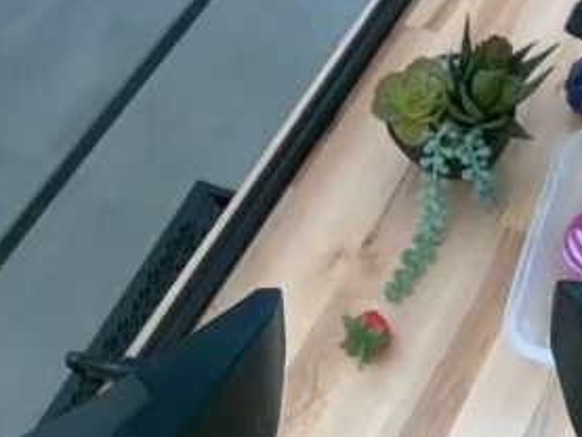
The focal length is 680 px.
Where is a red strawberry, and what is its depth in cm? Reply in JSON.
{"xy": [366, 343], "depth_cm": 47.8}
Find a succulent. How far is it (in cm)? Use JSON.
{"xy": [408, 97], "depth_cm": 51.5}
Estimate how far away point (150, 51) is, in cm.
216.5
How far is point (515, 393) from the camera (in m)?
0.451
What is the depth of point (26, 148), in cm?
209.3
